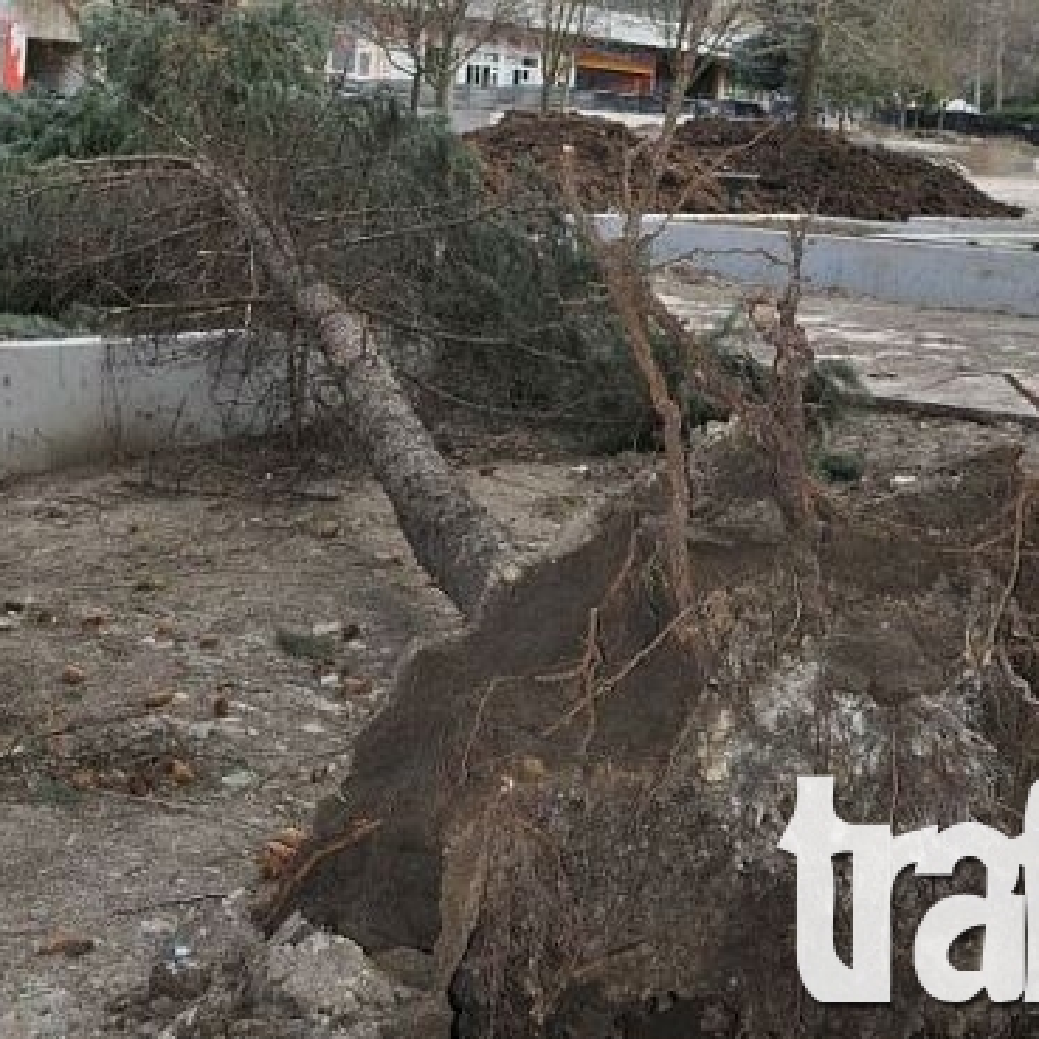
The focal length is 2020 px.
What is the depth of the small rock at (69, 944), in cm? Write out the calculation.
Edges: (36, 946), (96, 946)
Physical span ≈ 10.5 cm
Span in pixels = 96 - 36 = 60 px
Distance from the camera = focal length * physical span / span in pixels = 2020 * 10.5 / 60 = 353.5 cm
